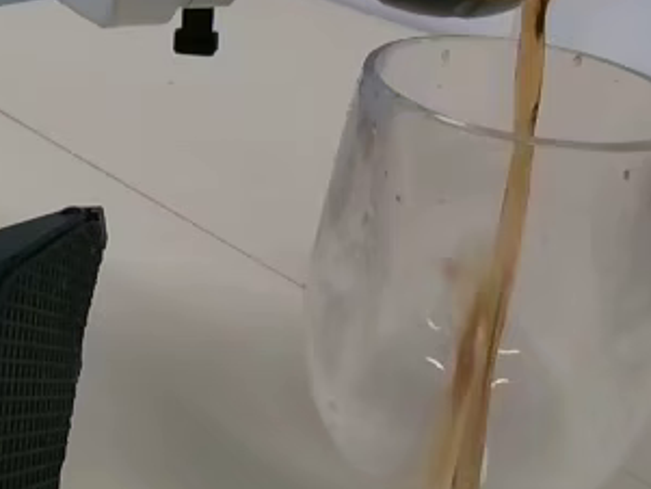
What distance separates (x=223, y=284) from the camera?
40.4 cm

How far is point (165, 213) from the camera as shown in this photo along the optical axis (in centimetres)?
45.7

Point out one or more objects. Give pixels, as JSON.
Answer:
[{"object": "glass bowl", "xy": [509, 284]}]

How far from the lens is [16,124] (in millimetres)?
533

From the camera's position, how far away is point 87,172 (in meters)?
0.488

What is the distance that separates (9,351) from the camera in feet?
0.241

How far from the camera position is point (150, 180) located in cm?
48.6

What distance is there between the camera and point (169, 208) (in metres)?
0.461

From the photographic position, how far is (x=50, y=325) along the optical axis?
0.084m
